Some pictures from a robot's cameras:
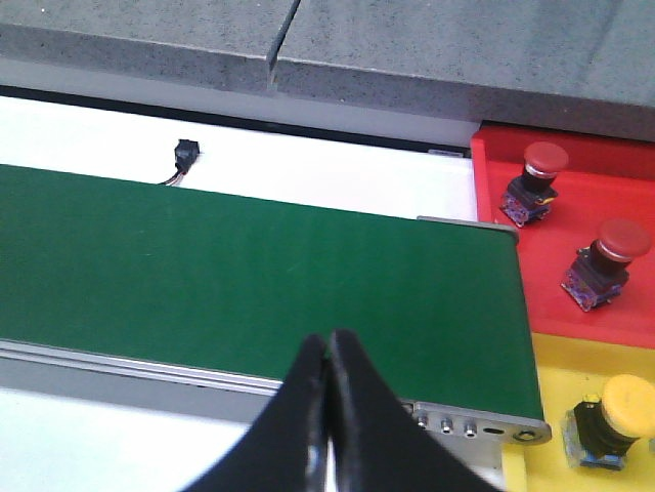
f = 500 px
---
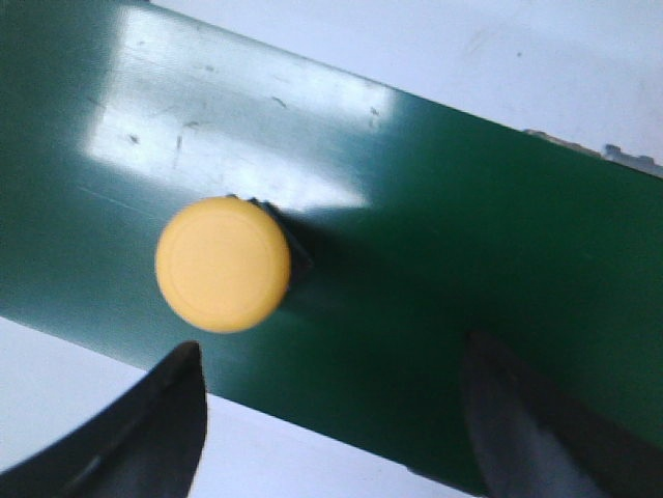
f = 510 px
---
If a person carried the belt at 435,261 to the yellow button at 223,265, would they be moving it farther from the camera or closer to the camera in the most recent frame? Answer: Closer
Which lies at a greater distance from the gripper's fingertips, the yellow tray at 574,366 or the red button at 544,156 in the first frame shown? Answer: The red button
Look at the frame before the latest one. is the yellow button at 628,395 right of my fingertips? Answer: Yes
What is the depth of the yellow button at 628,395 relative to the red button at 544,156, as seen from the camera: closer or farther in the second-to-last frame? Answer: Closer
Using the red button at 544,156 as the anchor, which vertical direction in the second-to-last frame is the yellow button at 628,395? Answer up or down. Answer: Down
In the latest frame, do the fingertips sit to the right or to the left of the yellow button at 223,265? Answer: Right
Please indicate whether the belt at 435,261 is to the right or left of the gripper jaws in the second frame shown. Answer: Right
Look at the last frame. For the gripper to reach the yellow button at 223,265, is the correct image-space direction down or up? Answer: Up
